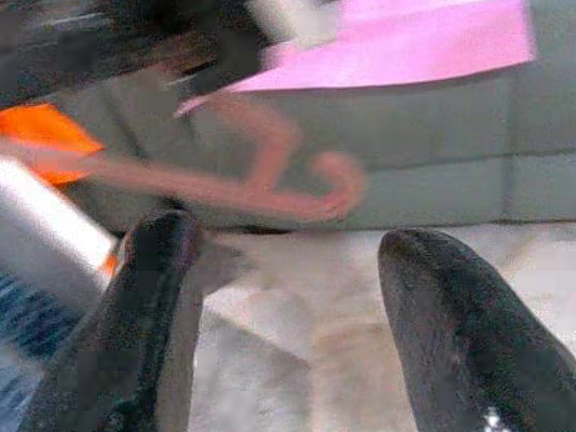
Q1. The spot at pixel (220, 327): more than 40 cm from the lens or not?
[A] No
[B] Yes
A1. [B] Yes

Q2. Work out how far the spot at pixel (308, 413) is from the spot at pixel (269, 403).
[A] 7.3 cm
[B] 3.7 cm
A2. [A] 7.3 cm

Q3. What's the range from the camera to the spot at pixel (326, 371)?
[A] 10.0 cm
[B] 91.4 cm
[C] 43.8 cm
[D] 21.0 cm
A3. [B] 91.4 cm

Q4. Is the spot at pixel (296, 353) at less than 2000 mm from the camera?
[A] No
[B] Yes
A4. [B] Yes

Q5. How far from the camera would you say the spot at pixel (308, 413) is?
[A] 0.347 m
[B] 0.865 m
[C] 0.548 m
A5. [B] 0.865 m

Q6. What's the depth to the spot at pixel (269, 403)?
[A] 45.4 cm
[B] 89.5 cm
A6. [B] 89.5 cm

